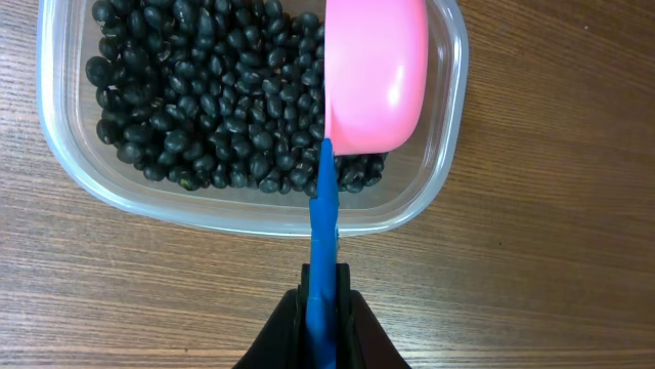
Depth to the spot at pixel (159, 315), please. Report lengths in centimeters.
19.9cm.
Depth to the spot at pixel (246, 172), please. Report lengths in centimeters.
15.8cm.
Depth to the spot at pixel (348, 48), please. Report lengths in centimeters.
11.6cm.
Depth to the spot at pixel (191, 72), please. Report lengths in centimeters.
14.7cm.
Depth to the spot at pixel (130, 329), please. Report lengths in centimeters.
19.6cm.
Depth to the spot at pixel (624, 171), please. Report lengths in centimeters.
27.0cm.
